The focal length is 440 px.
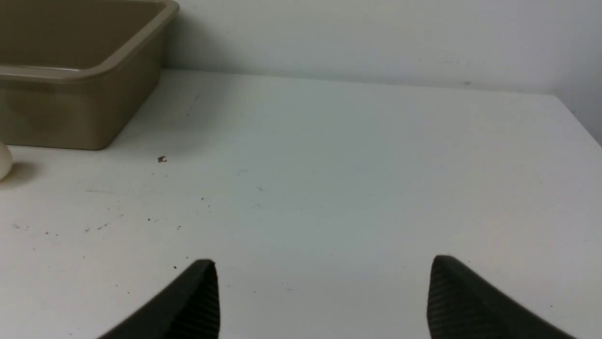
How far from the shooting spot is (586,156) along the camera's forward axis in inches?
18.50

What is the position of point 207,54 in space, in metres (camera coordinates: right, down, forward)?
(-0.125, -0.155, 0.593)

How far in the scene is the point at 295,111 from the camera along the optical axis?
20.39 inches

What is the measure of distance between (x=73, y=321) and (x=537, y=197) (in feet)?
1.286

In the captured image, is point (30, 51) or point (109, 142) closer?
point (109, 142)

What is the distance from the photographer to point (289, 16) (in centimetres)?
55.8

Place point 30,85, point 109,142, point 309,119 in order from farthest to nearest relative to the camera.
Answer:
point 309,119 → point 109,142 → point 30,85

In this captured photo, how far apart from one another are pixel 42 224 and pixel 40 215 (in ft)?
0.039

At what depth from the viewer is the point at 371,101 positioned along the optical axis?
550mm

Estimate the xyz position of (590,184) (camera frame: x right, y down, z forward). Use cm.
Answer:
(28.5, 1.5, 42.7)

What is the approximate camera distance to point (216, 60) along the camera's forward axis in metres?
0.598

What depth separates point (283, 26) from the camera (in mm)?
567

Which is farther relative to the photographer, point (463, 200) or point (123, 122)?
point (123, 122)

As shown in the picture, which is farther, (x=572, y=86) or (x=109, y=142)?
(x=572, y=86)

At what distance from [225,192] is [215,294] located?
281mm

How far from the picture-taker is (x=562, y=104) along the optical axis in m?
0.575

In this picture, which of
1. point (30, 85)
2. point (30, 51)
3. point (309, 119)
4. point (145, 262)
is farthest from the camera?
point (30, 51)

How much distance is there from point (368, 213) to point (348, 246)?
46 millimetres

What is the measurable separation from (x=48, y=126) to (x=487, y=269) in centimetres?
39.5

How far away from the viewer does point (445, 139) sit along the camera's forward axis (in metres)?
0.483

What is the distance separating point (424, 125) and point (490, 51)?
0.532 ft

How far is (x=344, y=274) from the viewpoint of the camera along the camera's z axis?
0.317m

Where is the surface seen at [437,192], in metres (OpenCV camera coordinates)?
(0.127, 0.022, 0.403)
